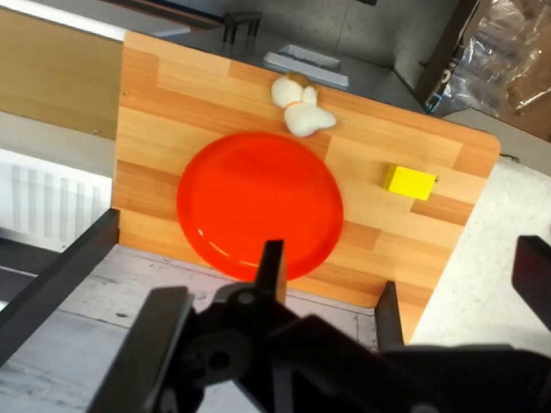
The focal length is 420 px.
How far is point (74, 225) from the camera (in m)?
0.516
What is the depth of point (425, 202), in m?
0.468
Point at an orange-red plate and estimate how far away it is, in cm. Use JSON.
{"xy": [261, 201], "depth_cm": 47.9}
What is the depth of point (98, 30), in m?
0.428
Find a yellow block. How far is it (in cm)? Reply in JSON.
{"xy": [410, 182], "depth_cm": 43.8}
